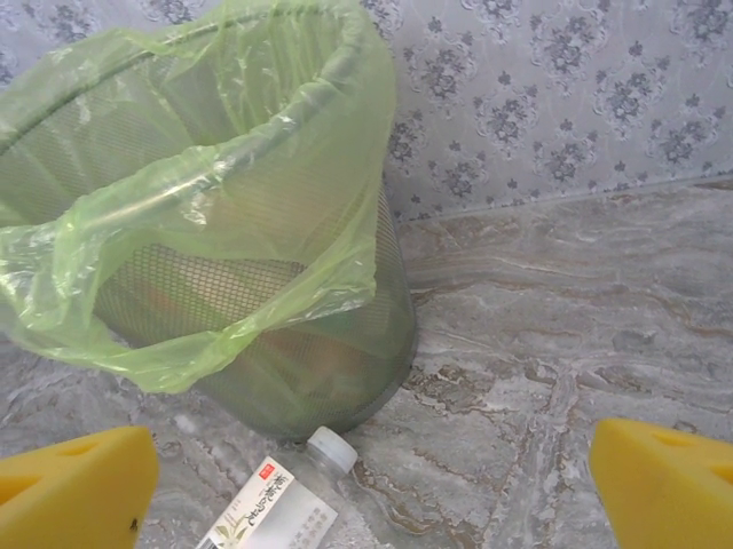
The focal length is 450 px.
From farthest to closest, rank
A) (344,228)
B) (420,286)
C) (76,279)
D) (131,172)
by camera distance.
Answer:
(420,286), (131,172), (344,228), (76,279)

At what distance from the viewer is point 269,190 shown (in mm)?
197

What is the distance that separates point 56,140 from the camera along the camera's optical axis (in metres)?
0.334

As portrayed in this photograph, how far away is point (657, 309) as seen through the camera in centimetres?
38.6

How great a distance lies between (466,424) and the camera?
367 mm

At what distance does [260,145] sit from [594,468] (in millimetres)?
163

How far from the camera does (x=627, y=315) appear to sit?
0.391m

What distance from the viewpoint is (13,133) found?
31.0 centimetres

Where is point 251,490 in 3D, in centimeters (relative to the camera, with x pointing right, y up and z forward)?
(-8.7, -16.0, 33.1)

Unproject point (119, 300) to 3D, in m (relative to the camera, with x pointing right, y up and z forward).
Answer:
(-0.112, -0.011, 0.201)

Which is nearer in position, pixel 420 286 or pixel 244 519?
pixel 244 519

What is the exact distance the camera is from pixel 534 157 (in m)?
0.496

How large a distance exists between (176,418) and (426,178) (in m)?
0.380

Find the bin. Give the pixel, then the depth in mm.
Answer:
(344, 343), 328 mm

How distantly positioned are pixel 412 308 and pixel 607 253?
20.3cm

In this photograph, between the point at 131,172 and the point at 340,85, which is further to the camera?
the point at 131,172

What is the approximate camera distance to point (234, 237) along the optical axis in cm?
19.9

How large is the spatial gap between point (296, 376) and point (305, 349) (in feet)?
0.090
